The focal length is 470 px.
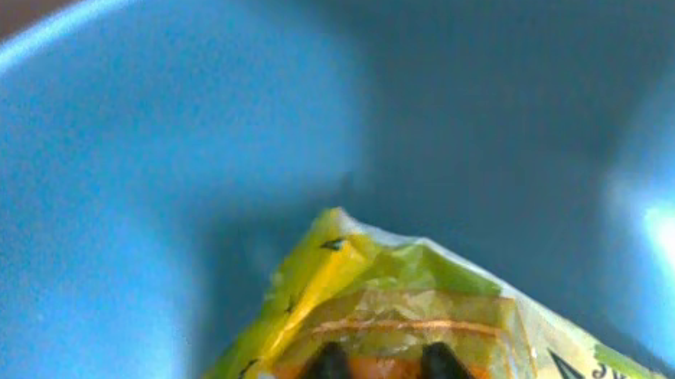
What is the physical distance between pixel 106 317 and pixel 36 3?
6.6 centimetres

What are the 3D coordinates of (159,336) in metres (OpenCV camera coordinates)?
(-0.035, 0.029, 0.096)

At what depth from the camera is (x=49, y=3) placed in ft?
0.337

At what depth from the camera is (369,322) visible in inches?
3.30

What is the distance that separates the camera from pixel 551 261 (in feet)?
0.333

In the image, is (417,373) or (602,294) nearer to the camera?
(417,373)

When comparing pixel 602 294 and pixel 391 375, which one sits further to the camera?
pixel 602 294

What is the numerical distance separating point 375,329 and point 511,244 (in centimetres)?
3.9

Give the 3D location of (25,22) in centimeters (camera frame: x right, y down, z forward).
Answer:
(-6.3, -3.4, 10.2)

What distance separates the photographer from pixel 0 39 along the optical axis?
3.99 inches

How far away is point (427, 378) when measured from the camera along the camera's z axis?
0.245 feet

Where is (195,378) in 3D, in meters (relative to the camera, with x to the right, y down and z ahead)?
(-0.028, 0.038, 0.096)

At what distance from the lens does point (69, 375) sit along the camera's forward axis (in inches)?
3.60

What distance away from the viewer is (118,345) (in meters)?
0.094

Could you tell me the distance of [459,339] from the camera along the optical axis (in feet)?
0.273

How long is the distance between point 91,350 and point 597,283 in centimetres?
10.7

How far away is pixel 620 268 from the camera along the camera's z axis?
0.327 feet

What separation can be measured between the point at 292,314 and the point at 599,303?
70 millimetres

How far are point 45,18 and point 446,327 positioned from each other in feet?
0.334

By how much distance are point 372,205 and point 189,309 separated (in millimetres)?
43
